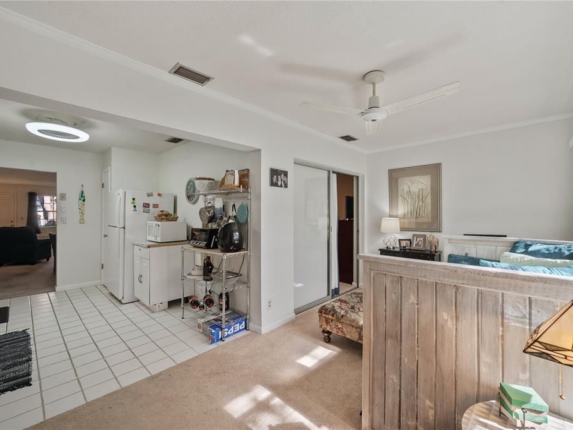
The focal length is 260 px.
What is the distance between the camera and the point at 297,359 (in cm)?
247

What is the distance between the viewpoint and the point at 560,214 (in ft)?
10.1

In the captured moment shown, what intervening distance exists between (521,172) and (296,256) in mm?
3183

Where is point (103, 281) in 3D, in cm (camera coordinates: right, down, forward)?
(-334, 123, 494)

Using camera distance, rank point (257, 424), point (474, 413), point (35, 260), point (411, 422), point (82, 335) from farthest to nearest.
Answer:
point (35, 260) → point (82, 335) → point (257, 424) → point (411, 422) → point (474, 413)

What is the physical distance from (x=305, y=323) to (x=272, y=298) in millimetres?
561

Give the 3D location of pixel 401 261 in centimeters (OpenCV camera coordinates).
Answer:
(60, 24, 135)

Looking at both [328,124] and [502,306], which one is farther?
[328,124]

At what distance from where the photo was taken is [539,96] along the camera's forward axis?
255 centimetres

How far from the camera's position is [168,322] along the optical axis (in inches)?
132

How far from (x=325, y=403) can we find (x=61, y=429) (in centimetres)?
172

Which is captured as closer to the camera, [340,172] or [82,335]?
[82,335]

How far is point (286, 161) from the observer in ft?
10.9

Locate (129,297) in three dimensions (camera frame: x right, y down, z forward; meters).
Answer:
(-2.38, 1.25, 4.07)

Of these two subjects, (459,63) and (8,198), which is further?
(8,198)

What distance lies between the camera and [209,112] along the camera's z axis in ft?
8.45

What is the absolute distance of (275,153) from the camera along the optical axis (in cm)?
318

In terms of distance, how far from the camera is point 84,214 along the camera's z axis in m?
4.93

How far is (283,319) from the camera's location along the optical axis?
326cm

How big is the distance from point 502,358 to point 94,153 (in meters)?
6.28

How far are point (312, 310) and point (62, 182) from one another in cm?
485

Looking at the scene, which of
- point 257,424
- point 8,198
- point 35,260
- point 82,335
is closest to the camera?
point 257,424

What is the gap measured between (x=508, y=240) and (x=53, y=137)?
5427 millimetres
